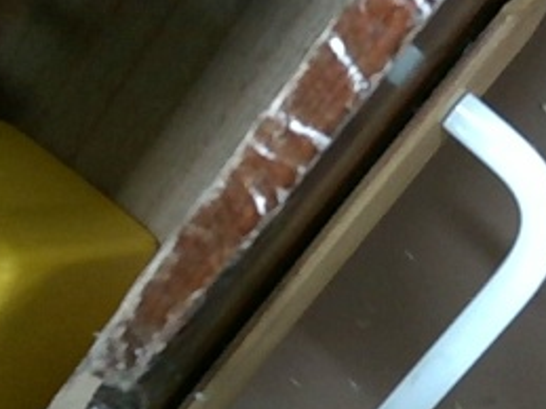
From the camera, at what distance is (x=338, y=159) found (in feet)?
0.413

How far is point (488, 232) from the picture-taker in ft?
0.923

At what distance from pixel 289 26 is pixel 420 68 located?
0.269 feet

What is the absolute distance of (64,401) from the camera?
0.138m

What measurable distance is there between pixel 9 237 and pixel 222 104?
0.205 ft

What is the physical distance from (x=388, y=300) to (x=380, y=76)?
0.622ft

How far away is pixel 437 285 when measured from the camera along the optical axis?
0.947ft

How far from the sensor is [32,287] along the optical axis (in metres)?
0.173

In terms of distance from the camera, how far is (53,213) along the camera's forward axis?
0.193 m

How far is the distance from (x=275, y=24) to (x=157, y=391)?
0.100m

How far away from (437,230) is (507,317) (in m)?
0.158

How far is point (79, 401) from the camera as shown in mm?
137

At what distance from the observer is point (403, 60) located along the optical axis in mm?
117

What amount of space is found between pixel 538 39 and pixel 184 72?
130 mm

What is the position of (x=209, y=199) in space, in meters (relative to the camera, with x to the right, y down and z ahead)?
(-0.009, -0.001, 0.127)

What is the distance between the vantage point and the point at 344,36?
11.7cm

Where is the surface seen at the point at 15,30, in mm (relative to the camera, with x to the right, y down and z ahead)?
(-65, -44, 228)

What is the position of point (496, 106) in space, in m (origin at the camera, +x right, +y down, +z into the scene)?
(0.078, -0.034, 0.280)
